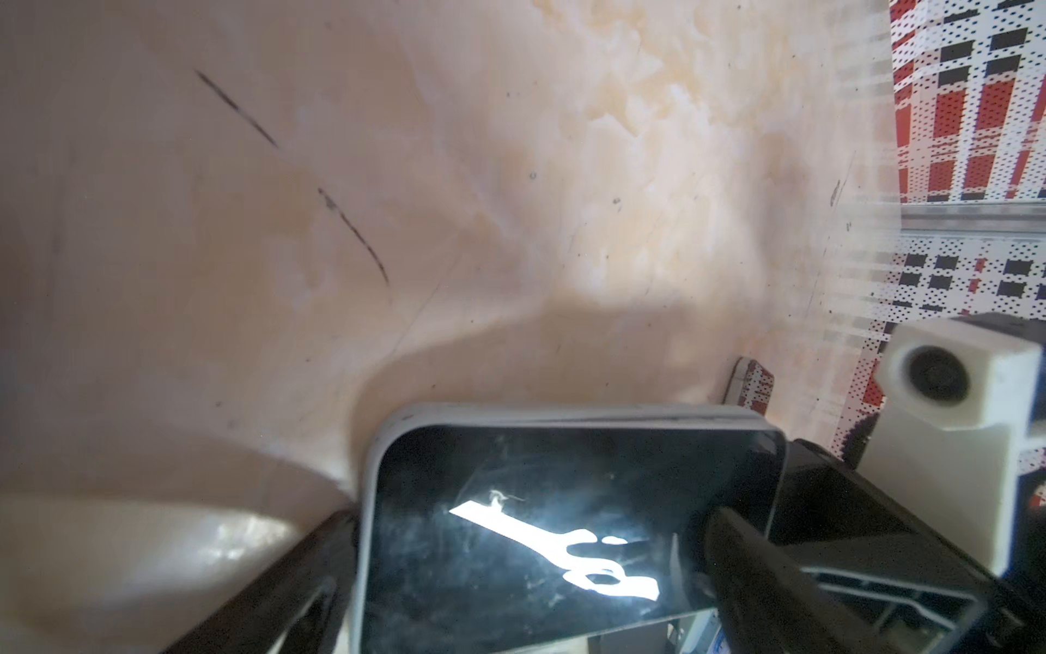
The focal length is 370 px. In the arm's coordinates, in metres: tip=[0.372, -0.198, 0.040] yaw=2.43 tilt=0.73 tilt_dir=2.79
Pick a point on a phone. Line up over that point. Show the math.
Phone: at (565, 538)
Where the gripper would land: (499, 510)
Offset right in the image ≈ 0.020 m
Offset up in the image ≈ -0.016 m
Image right, in the arm's axes = (cos(yaw), sin(yaw)) = (cos(2.43), sin(2.43)) = (-0.757, 0.653)
Image up, in the arm's axes = (-sin(yaw), cos(yaw)) = (-0.653, -0.757)
Move = offset right × image right + offset up × image up = 0.020 × (-0.757, 0.653) + (-0.016) × (-0.653, -0.757) = (-0.005, 0.025) m
Target = tip + move = (0.372, -0.198) + (-0.005, 0.025) = (0.367, -0.173) m
Length of the move = √((-0.005)² + 0.025²) = 0.025 m
Lined up before moving (within 0.02 m)? 0.025 ≥ 0.02, so no
